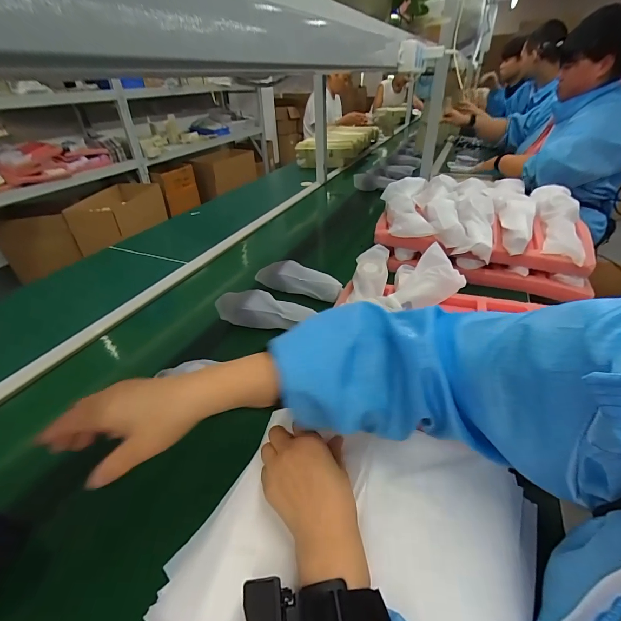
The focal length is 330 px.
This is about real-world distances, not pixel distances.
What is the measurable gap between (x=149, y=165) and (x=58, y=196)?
0.597 m

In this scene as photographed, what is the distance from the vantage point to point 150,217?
7.027 feet

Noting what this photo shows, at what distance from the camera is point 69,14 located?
1.398ft

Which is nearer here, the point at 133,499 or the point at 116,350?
the point at 133,499

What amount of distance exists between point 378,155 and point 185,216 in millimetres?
1262

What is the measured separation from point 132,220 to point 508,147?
6.822 feet

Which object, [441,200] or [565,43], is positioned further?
[565,43]

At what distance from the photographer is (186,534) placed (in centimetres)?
33.6

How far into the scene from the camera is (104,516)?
1.150 feet

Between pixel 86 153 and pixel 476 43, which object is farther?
pixel 86 153

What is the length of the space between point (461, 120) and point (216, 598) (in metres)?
1.650

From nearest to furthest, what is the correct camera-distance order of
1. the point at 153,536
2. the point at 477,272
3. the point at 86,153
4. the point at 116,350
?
the point at 153,536, the point at 477,272, the point at 116,350, the point at 86,153

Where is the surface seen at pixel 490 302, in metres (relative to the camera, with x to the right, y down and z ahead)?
(0.333, -0.015, 0.607)

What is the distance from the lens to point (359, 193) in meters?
1.269

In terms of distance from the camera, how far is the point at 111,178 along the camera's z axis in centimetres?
200.6

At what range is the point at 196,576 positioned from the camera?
293 millimetres

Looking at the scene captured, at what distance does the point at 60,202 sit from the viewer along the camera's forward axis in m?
1.763

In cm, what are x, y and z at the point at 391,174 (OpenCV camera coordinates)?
(32.3, -54.1, 131.2)

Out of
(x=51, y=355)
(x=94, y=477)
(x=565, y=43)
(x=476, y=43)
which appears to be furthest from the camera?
(x=476, y=43)

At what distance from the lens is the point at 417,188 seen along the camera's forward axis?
2.733 feet

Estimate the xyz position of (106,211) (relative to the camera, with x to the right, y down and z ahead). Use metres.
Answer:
(-1.128, -0.548, 1.816)

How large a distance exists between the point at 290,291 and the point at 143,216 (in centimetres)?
183.6

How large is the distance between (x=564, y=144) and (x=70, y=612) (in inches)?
57.84
